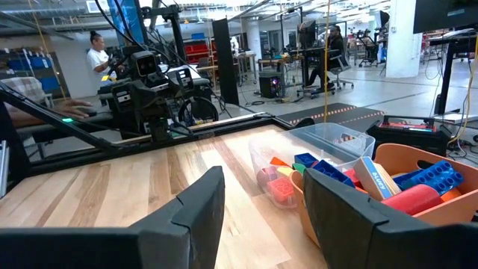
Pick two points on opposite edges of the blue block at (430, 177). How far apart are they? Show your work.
Actual span ≈ 3.4 cm
Edges: (425, 169), (440, 194)
Span in pixels = √((440 - 425)² + (194 - 169)²) = 29 px
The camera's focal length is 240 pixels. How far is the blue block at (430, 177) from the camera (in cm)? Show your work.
Depth = focal length × actual span / span in pixels = 240 × 3.4 / 29 = 28.1 cm
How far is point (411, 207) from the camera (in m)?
0.260
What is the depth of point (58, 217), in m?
0.422
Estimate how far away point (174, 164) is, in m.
0.578
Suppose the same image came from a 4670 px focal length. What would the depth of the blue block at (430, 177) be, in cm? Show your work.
Depth = focal length × actual span / span in pixels = 4670 × 3.4 / 29 = 547.5 cm
